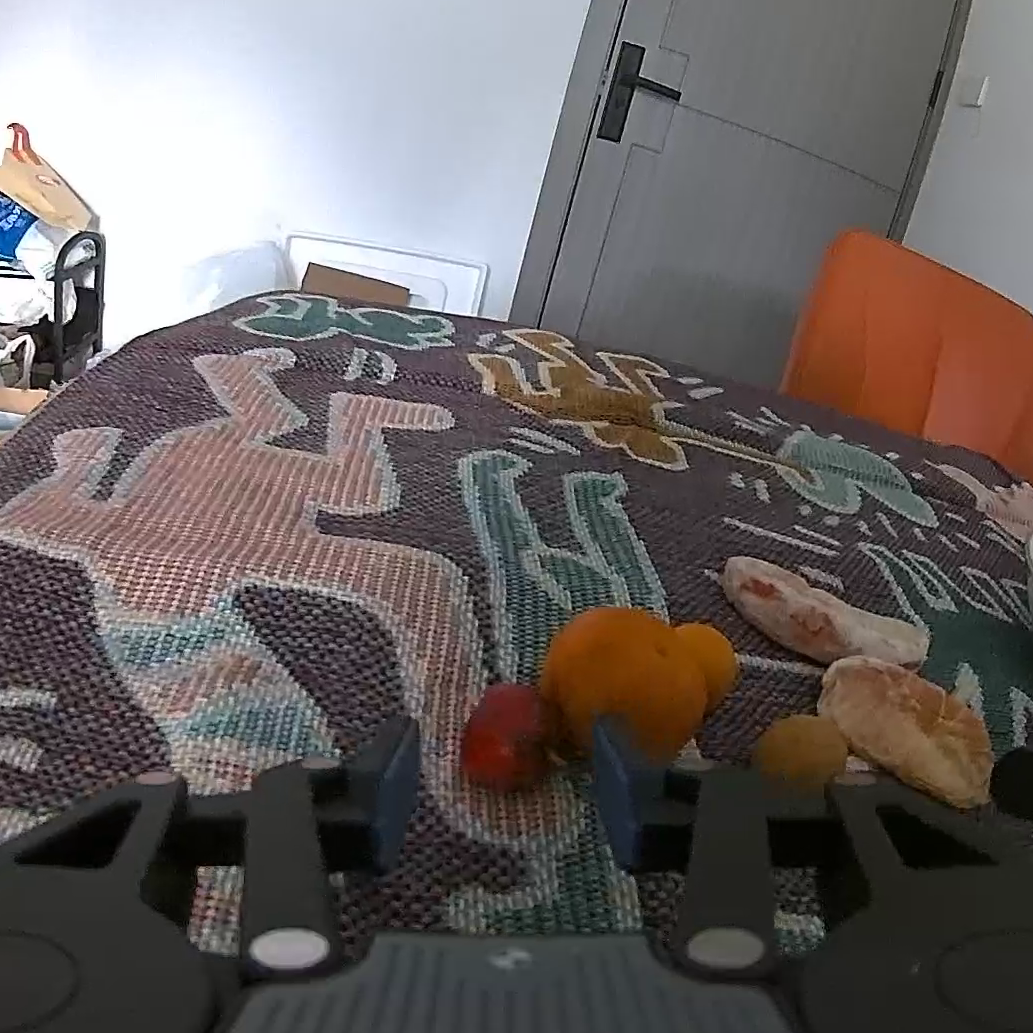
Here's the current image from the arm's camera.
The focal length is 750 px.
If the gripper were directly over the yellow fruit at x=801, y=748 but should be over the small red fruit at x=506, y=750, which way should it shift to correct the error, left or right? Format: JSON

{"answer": "left"}

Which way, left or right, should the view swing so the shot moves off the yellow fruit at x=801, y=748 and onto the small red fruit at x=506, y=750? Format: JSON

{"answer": "left"}

